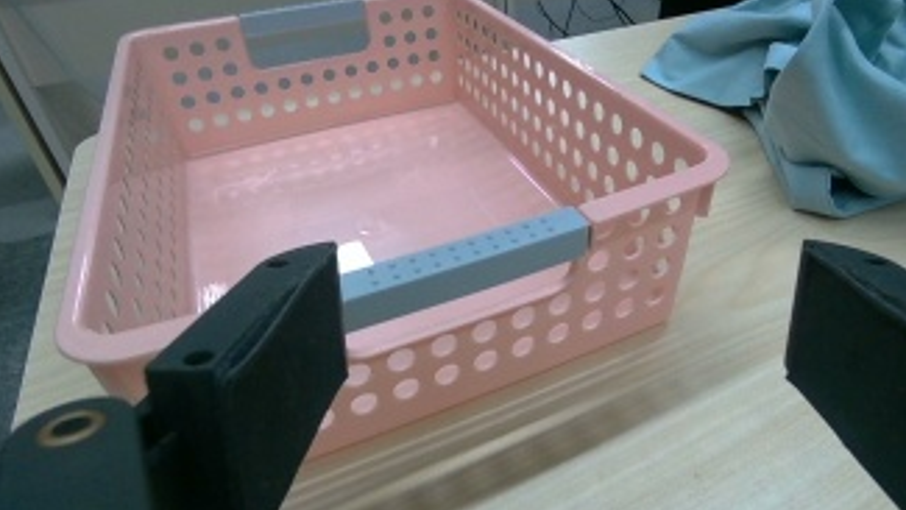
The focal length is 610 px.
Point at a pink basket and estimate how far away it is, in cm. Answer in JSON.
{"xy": [377, 124], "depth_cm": 43.3}
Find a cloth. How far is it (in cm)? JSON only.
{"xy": [848, 57], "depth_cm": 29.4}
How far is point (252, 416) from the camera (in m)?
0.069
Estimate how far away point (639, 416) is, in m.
0.227
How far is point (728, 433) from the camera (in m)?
0.220
